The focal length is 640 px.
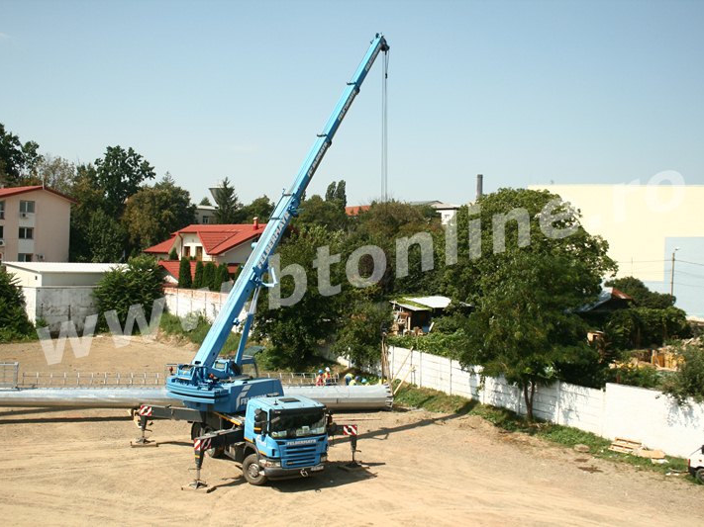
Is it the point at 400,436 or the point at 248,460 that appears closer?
the point at 248,460

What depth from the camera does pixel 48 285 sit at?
4400 centimetres

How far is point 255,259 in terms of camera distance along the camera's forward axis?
66.6ft

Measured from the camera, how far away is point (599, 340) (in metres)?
23.3

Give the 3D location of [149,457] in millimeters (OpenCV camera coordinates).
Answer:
(-5855, 5600, 18620)

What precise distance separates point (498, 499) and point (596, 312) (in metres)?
27.9

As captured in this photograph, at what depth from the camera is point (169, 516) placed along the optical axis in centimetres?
1404

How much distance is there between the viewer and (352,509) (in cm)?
1461

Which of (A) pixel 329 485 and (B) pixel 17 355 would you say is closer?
(A) pixel 329 485

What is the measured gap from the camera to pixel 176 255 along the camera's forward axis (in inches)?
2503

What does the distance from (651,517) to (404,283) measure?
1444 inches

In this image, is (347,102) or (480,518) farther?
(347,102)

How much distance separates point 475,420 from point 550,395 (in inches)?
118

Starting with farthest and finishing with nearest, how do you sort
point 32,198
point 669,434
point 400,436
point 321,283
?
1. point 32,198
2. point 321,283
3. point 400,436
4. point 669,434

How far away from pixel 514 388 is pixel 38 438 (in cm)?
1618

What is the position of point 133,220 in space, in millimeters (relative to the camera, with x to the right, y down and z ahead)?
(-26397, -5138, 77898)

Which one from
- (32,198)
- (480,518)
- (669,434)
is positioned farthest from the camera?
(32,198)

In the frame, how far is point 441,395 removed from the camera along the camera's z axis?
26682 millimetres

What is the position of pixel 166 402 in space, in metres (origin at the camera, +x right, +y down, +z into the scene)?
(-6.66, 5.03, 23.23)

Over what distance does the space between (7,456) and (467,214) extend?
29.0 meters

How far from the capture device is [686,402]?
1788 cm

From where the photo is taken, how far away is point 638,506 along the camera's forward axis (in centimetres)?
1514

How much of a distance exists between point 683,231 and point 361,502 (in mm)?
42349
